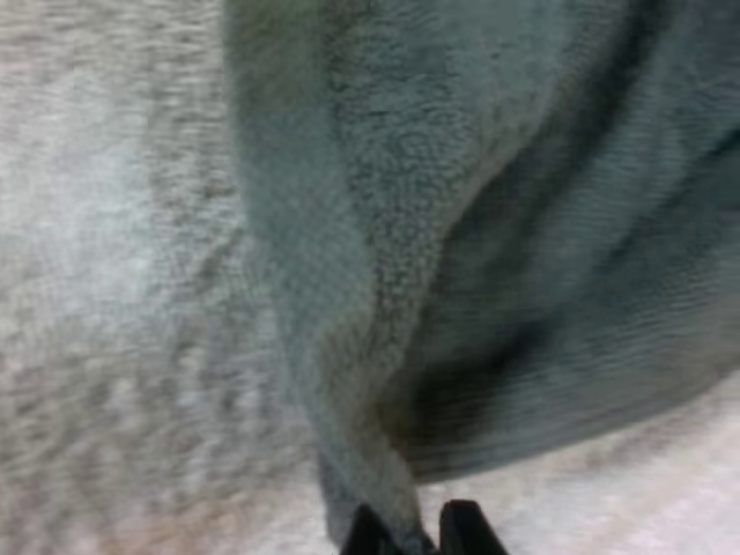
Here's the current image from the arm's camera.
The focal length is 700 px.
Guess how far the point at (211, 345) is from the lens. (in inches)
5.6 in.
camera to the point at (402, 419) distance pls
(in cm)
12.5 cm.
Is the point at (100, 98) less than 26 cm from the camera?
Yes.
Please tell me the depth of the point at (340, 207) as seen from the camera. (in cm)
11.3 cm.
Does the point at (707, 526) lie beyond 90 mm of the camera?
Yes.
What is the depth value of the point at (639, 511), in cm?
19.8 cm.
